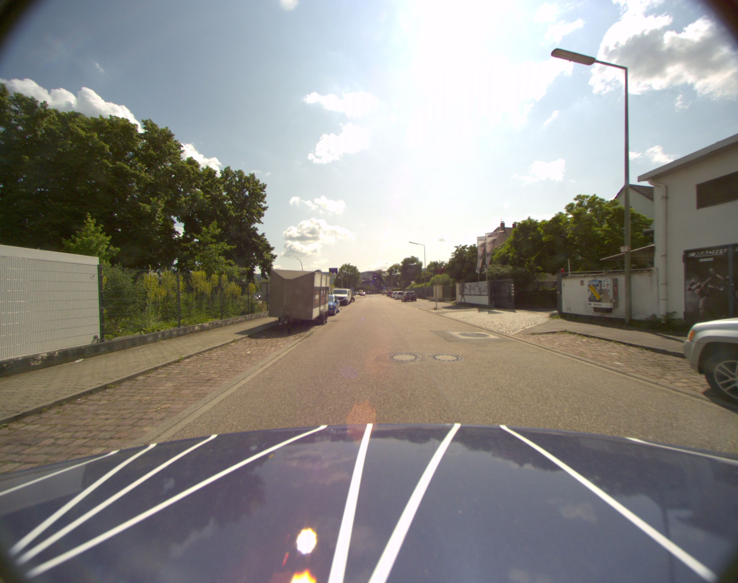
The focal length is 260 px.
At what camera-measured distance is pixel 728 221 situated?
6134 mm

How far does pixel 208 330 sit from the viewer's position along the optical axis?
10.2 meters

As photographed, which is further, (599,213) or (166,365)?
(599,213)

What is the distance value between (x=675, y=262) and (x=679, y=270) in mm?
244

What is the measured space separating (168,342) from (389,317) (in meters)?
11.3

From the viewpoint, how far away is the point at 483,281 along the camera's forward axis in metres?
22.3

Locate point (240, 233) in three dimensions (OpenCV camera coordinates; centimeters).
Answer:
(-1168, -550, 2321)

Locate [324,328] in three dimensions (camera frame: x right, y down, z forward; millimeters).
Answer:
(-2287, 1689, 12784)

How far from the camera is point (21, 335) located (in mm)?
5636

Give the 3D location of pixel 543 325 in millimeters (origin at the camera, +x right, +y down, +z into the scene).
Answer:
(7249, 1289, 10883)

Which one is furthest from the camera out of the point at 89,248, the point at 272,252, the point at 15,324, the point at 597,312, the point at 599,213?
the point at 272,252

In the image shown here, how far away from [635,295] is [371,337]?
28.6 feet

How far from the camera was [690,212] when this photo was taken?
6.85m

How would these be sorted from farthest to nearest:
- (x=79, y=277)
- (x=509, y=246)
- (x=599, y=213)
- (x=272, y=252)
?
(x=272, y=252) > (x=509, y=246) > (x=599, y=213) > (x=79, y=277)

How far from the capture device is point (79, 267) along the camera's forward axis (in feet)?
22.4

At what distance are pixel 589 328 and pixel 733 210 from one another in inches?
177

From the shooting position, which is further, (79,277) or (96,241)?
(96,241)

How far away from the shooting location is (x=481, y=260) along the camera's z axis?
20865mm

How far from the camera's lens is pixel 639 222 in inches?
720

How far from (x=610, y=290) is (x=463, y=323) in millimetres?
5726

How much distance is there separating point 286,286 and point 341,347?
420 centimetres

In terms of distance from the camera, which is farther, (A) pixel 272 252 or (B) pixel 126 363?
(A) pixel 272 252

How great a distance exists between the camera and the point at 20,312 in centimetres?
563
